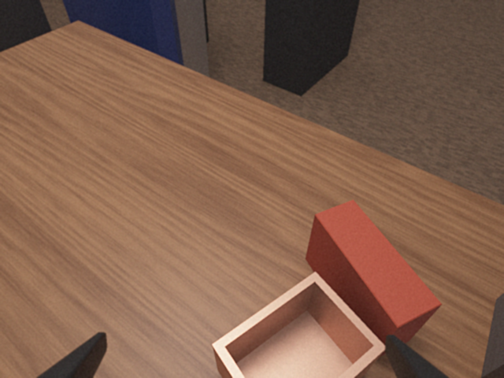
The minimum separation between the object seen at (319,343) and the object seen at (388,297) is 10 mm.
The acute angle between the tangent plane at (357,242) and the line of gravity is 90 deg.
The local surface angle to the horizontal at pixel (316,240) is 90 deg.
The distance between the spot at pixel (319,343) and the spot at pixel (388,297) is 83 mm.
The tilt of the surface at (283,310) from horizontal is 90 deg.
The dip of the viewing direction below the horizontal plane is 48 deg.
